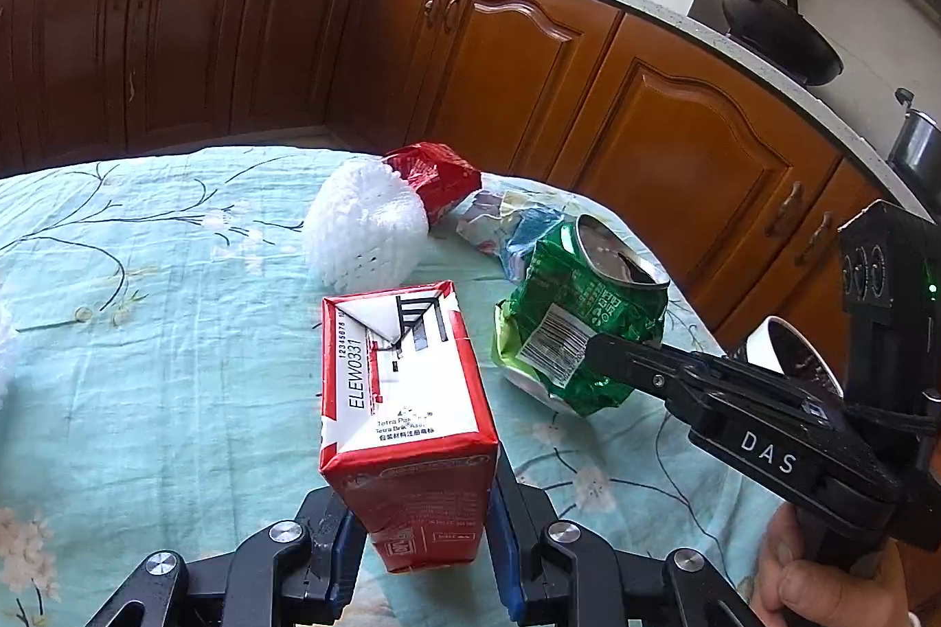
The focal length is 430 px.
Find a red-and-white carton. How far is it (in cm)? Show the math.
Location: (406, 404)
Endpoints: (320, 440), (492, 417)
Apparent size = √((492 - 320)² + (440 - 417)²) = 174 px
Real size ≈ 3.0 cm
Depth = focal length × real size / apparent size = 430 × 3.0 / 174 = 7.4 cm
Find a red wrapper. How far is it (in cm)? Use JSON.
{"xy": [437, 177], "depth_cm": 25.6}
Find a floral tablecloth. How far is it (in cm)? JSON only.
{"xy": [100, 321], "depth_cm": 16.1}
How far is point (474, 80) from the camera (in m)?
0.829
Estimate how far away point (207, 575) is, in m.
0.068
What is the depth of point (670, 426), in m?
0.221
